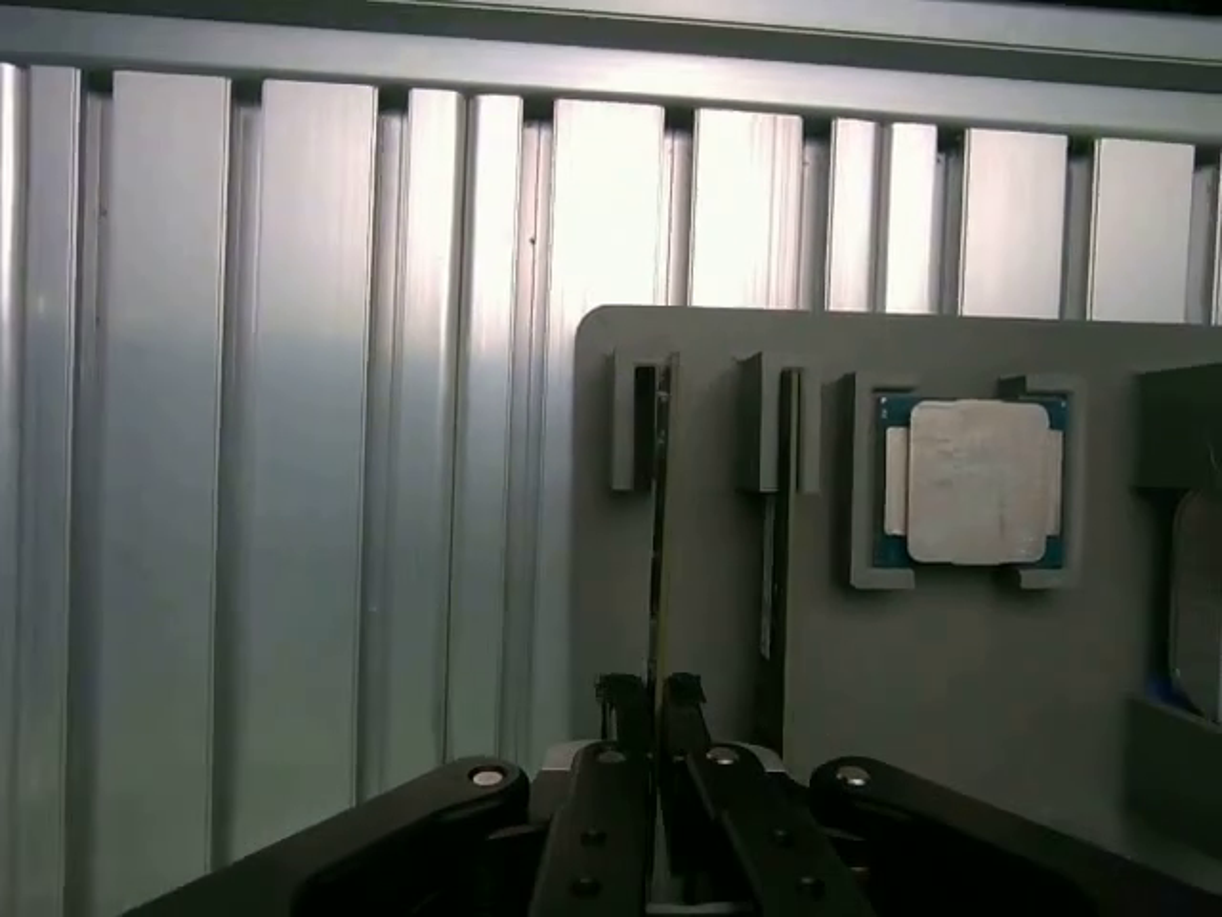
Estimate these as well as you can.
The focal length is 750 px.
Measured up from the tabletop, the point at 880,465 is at two centimetres.
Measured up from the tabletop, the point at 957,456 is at two centimetres.
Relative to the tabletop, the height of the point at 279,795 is zero centimetres.
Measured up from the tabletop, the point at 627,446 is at three centimetres.
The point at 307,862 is thirteen centimetres above the tabletop.
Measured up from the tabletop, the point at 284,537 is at zero centimetres.
